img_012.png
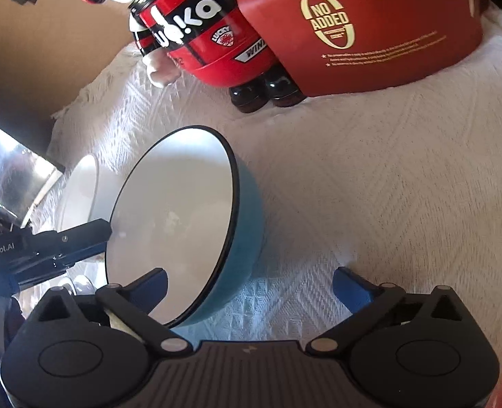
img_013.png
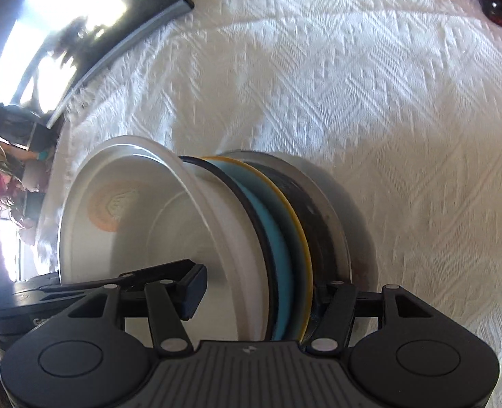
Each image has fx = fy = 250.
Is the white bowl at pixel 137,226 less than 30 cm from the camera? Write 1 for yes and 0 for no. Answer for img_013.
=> 1
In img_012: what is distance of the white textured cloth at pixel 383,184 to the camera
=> About 14.7 cm.
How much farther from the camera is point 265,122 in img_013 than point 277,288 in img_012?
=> 6.7 cm.
